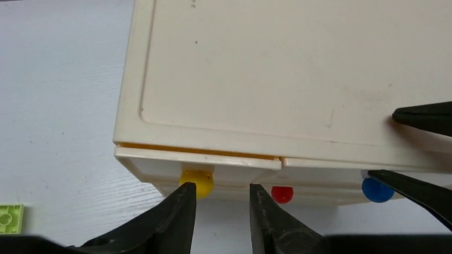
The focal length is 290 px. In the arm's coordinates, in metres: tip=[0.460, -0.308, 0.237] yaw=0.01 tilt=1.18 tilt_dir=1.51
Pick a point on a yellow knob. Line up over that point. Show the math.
Yellow knob: pixel (198, 181)
Where the gripper would land: (197, 221)
Error right in the image ≈ -0.012 m
Error up in the image ≈ 0.006 m
Image right, in the arm's axes = (cos(yaw), sin(yaw)) = (cos(0.01), sin(0.01)) = (1.000, 0.010)
Image up, in the arm's axes = (-sin(yaw), cos(yaw)) = (-0.010, 1.000)
Move = error right × image right + error up × image up = -0.012 × (1.000, 0.010) + 0.006 × (-0.010, 1.000) = (-0.012, 0.006) m
Goal = tip + move = (0.460, -0.308) + (-0.012, 0.006) = (0.448, -0.302) m
Distance to move = √((-0.012)² + 0.006²) = 0.013 m
Lined up to begin with (within 0.02 m)? 0.013 < 0.02, so yes
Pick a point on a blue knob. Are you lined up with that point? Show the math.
Blue knob: pixel (377, 189)
Where the gripper would land: (197, 221)
Error right in the image ≈ 0.092 m
Error up in the image ≈ 0.005 m
Image right, in the arm's axes = (cos(yaw), sin(yaw)) = (cos(0.01), sin(0.01)) = (1.000, 0.010)
Image up, in the arm's axes = (-sin(yaw), cos(yaw)) = (-0.010, 1.000)
Move = error right × image right + error up × image up = 0.092 × (1.000, 0.010) + 0.005 × (-0.010, 1.000) = (0.092, 0.006) m
Goal = tip + move = (0.460, -0.308) + (0.092, 0.006) = (0.552, -0.302) m
Distance to move = √(0.092² + 0.006²) = 0.092 m
Lined up (within 0.02 m)? 0.092 ≥ 0.02, so no
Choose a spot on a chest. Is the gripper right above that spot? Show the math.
Chest: pixel (283, 65)
Where the gripper would land: (197, 221)
Error right in the image ≈ 0.027 m
Error up in the image ≈ 0.060 m
Image right, in the arm's axes = (cos(yaw), sin(yaw)) = (cos(0.01), sin(0.01)) = (1.000, 0.010)
Image up, in the arm's axes = (-sin(yaw), cos(yaw)) = (-0.010, 1.000)
Move = error right × image right + error up × image up = 0.027 × (1.000, 0.010) + 0.060 × (-0.010, 1.000) = (0.026, 0.060) m
Goal = tip + move = (0.460, -0.308) + (0.026, 0.060) = (0.486, -0.248) m
Distance to move = √(0.026² + 0.060²) = 0.065 m
Lined up (within 0.02 m)? 0.065 ≥ 0.02, so no
